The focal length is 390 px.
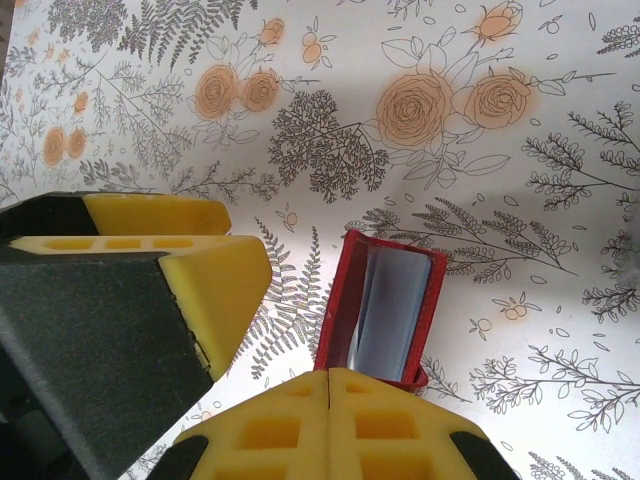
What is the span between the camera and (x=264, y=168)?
249 mm

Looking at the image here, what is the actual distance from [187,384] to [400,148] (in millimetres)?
157

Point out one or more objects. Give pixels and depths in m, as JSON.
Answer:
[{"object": "card holder", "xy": [385, 310], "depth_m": 0.183}]

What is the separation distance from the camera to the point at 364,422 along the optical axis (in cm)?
7.1

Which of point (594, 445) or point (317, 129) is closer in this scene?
point (594, 445)

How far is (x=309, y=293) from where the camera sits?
0.23 m

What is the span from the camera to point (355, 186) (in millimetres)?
217

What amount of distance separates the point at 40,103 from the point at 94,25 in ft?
0.35

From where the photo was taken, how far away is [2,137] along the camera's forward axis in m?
0.44

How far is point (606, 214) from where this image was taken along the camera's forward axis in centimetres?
15.9

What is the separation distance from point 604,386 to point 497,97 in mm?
133

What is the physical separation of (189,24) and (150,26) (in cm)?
4.9

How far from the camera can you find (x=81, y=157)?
0.36 meters

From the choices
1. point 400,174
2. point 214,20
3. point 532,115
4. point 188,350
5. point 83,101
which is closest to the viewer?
point 188,350

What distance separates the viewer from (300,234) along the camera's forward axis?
0.23 metres

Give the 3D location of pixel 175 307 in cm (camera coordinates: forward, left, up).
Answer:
(8.9, 3.4, -1.5)

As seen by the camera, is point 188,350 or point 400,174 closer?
point 188,350

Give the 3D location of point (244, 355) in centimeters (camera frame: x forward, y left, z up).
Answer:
(24.5, 4.9, -7.3)
